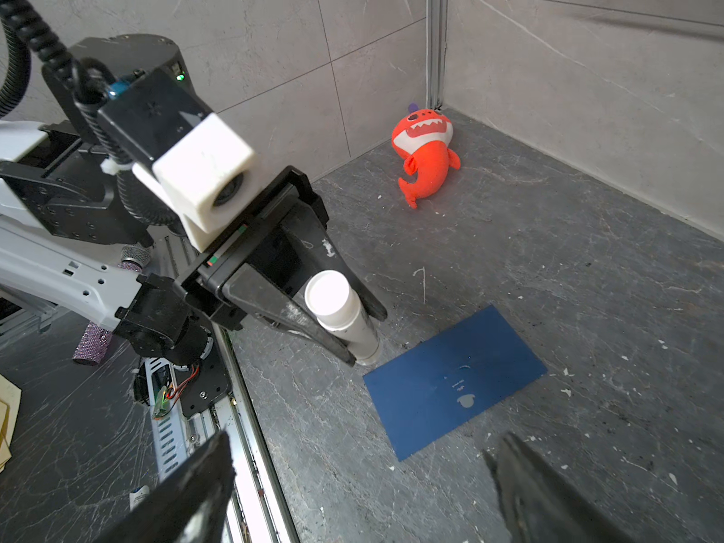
[INFO] the spot at pixel (560, 487) observed depth: 3 inches
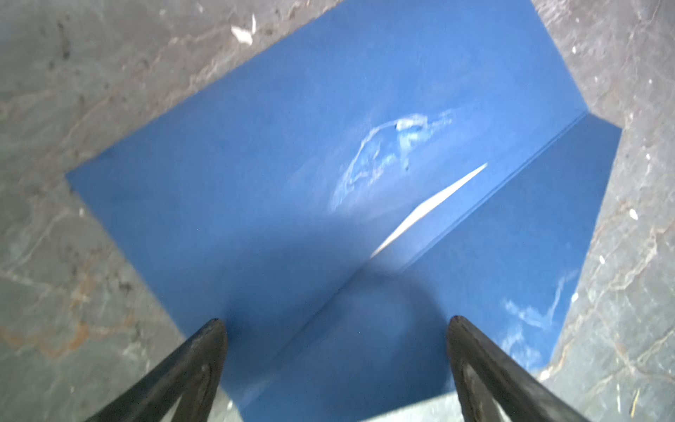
[INFO] the spot at pixel (213, 65) observed depth: 4 inches
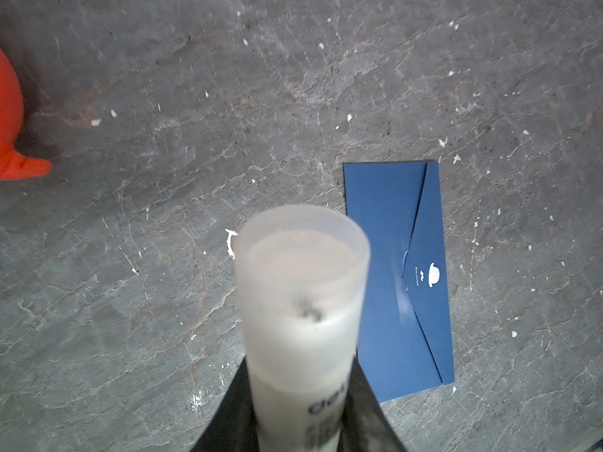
[INFO] the spot at pixel (317, 153) observed depth: 9 inches
